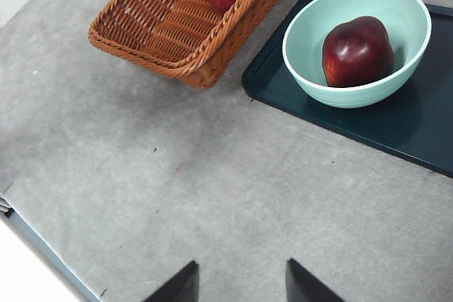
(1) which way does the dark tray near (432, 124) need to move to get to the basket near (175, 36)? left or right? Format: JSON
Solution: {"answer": "left"}
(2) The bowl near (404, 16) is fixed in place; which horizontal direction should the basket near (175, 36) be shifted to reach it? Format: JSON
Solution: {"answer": "right"}
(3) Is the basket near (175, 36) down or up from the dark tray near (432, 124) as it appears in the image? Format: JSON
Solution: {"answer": "up"}
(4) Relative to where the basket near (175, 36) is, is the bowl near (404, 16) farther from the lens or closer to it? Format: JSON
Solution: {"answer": "closer"}
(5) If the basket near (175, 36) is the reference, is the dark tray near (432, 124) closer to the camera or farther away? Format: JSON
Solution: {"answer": "closer"}
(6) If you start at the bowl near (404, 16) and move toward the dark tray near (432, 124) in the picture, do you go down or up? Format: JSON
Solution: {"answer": "down"}
